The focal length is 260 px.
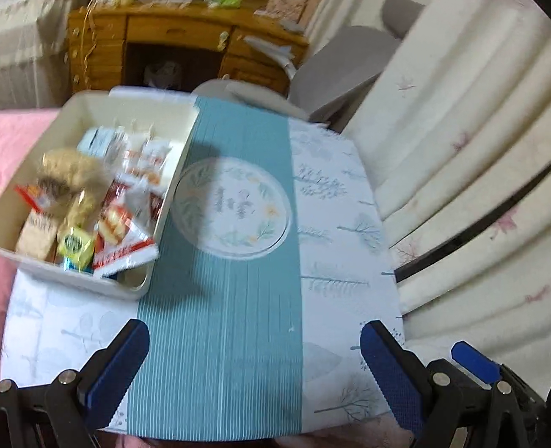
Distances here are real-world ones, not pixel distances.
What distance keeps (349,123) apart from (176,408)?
0.77m

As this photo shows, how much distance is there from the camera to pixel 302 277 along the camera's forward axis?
40.5 cm

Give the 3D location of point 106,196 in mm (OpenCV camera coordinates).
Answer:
(-226, -43, 300)

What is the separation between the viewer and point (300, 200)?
0.49m

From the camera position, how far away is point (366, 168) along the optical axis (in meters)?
0.68

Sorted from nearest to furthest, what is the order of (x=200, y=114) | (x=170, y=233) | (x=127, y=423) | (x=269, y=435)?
(x=127, y=423) < (x=269, y=435) < (x=170, y=233) < (x=200, y=114)

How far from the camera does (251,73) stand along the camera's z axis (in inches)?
44.26

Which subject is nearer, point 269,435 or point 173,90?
point 269,435

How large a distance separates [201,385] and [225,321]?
0.09 metres

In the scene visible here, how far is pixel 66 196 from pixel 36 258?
0.10 meters

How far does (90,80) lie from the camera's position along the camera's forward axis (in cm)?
96.9

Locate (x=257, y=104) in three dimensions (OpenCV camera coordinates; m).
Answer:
(-0.041, -0.304, 0.614)

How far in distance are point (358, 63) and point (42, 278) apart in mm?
902

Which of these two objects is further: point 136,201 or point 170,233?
point 170,233

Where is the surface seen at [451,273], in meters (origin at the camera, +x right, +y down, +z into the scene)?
(0.299, 0.073, 0.362)

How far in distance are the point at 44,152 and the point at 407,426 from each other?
505 millimetres

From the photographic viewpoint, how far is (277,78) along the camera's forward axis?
115.5 cm

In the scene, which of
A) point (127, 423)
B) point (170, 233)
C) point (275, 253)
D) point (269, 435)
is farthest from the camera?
point (275, 253)

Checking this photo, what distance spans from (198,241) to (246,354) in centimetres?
17.3

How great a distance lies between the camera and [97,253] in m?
0.23

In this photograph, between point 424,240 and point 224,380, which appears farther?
point 424,240

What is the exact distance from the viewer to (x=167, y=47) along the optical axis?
4.276 feet

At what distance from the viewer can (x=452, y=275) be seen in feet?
1.18
